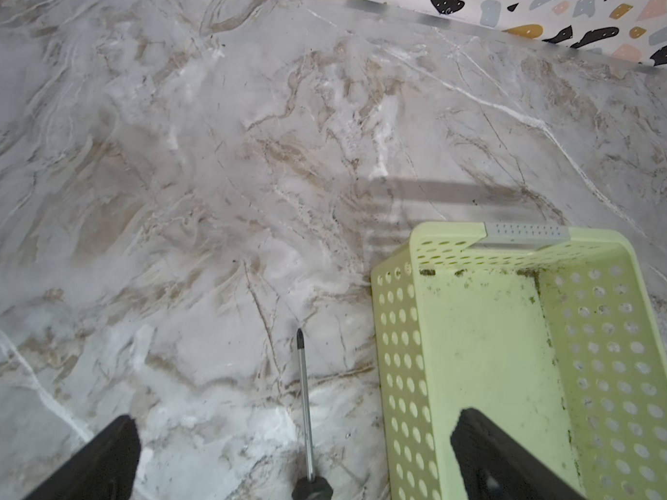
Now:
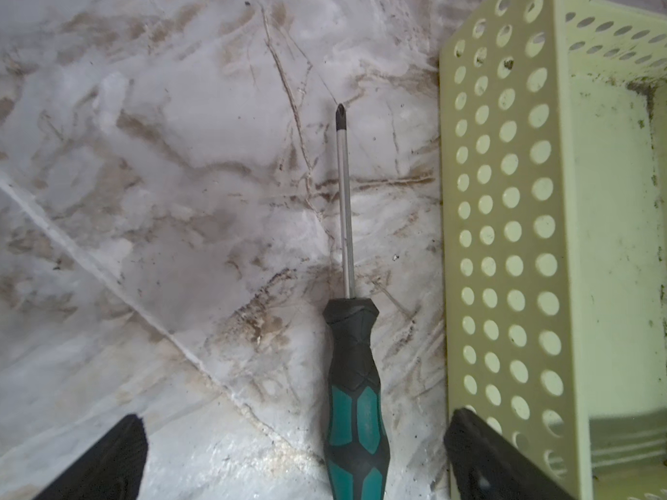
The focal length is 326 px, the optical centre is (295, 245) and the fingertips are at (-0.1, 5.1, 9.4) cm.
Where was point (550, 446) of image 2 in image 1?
out of view
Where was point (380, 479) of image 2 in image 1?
out of view
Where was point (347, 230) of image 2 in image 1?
[308, 422]
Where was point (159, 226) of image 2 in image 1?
[172, 434]
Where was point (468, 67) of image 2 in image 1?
[385, 300]
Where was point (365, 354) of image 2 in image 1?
out of view
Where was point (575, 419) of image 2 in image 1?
out of view
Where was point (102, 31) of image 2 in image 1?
[137, 297]
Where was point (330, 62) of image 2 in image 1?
[292, 291]
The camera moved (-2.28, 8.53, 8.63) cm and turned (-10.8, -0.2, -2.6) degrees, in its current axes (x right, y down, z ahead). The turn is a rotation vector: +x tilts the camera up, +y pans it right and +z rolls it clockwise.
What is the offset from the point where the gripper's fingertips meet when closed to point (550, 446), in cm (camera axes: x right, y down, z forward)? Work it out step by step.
Same point in image 1: out of view, so can't triangulate
Depth ≈ 13.2 cm
Right of the camera ≈ 10.4 cm
Down from the camera ≈ 7.6 cm
From the fingertips = (right, down, depth) - fingertips = (10.4, 7.6, 13.2) - (-0.1, 5.1, 9.4) = (10.5, 2.5, 3.8) cm
Between the fingers? no
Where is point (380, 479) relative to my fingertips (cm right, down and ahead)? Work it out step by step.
Same point in image 1: out of view, so can't triangulate
Depth ≈ 15.3 cm
Right of the camera ≈ 4.0 cm
Down from the camera ≈ 10.3 cm
From the fingertips = (right, down, depth) - fingertips = (4.0, 10.3, 15.3) - (-0.1, 5.1, 9.4) = (4.1, 5.2, 5.9) cm
Between the fingers? no
